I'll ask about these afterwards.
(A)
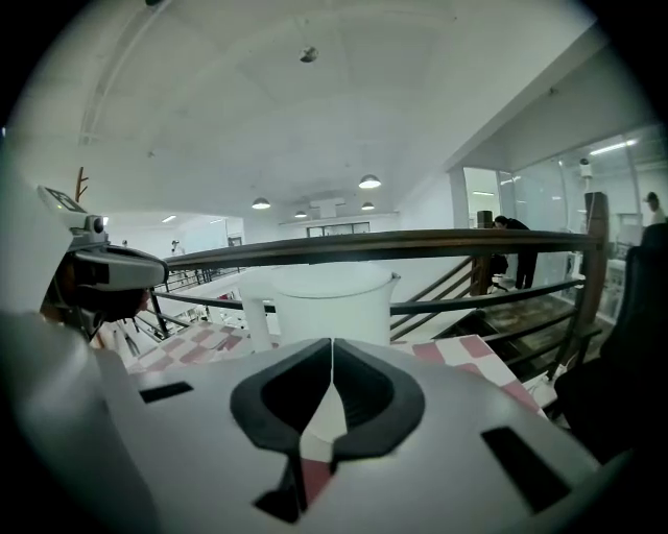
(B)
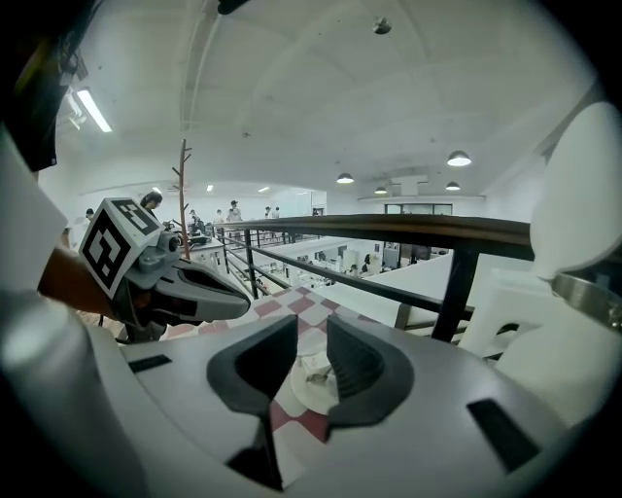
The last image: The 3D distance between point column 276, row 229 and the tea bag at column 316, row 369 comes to 0.71 metres.
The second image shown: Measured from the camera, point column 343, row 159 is 4.56 metres away.
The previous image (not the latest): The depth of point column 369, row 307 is 0.13 metres.
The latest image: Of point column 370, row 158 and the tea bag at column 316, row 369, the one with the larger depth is point column 370, row 158.
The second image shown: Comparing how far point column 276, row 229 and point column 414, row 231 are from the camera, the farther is point column 276, row 229.
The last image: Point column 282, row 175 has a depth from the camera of 4.59 metres.
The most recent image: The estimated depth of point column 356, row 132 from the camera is 3.27 metres.
